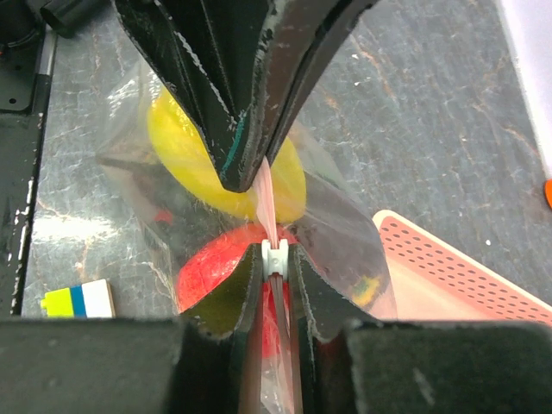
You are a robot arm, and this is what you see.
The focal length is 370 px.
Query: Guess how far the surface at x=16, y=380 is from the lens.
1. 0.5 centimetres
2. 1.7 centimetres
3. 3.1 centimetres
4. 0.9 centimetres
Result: 3
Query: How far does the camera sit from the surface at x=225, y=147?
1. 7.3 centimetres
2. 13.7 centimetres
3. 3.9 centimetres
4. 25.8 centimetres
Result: 2
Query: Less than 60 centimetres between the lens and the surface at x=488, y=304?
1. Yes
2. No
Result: 1
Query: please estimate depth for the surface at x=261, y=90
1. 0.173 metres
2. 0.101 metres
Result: 2
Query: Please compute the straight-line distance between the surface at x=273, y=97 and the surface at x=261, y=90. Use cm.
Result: 0.7 centimetres
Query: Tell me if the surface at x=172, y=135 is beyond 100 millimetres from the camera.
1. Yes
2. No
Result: 1
